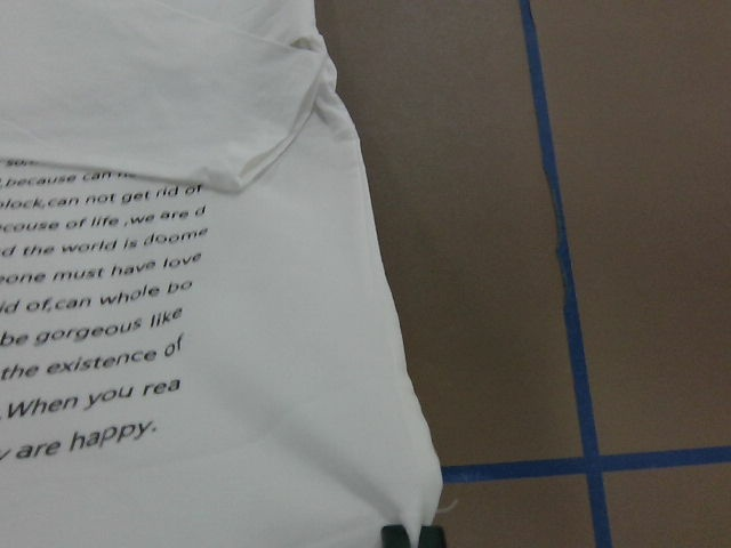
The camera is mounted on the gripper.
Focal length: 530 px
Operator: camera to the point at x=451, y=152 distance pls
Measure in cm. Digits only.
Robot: 38.4
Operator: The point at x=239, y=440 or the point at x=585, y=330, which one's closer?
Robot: point at x=239, y=440
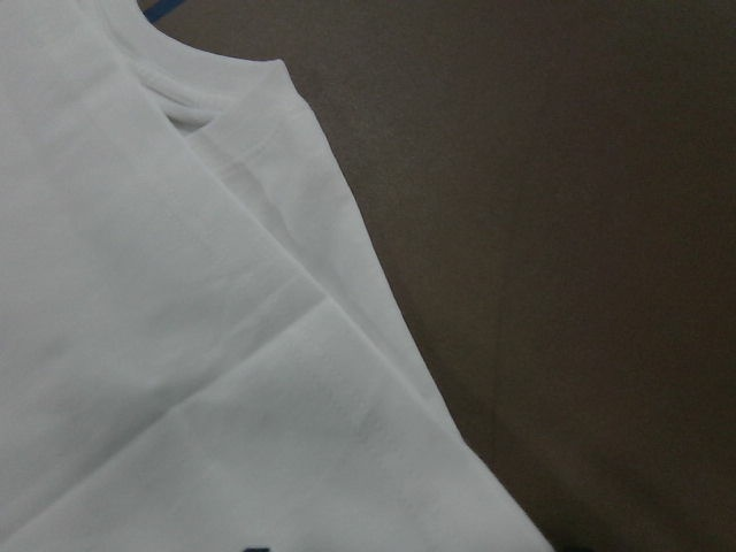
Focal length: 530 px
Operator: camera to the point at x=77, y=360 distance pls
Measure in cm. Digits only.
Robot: 18.6
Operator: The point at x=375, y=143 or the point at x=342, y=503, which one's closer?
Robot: point at x=342, y=503
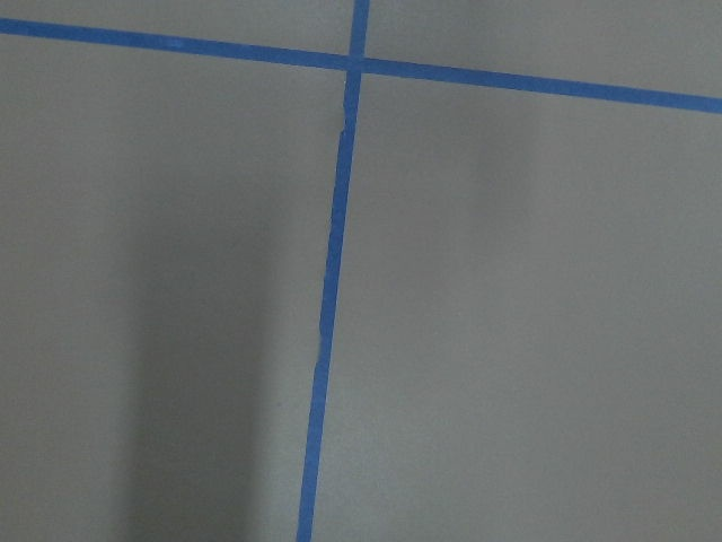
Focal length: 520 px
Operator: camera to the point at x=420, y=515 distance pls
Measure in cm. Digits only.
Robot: 35.6
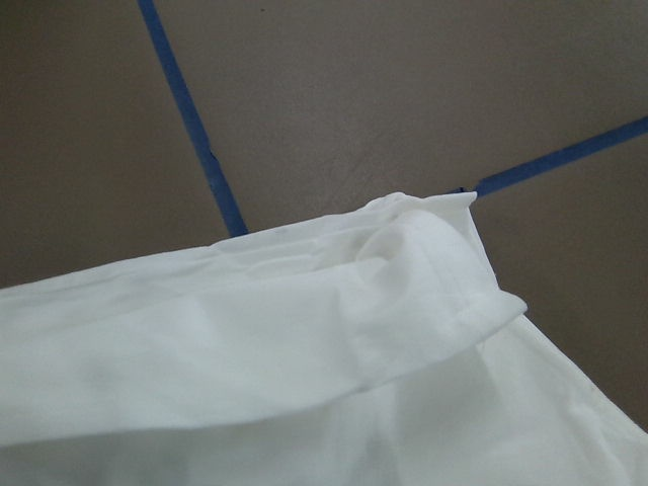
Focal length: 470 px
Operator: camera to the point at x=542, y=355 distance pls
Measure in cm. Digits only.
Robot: 21.9
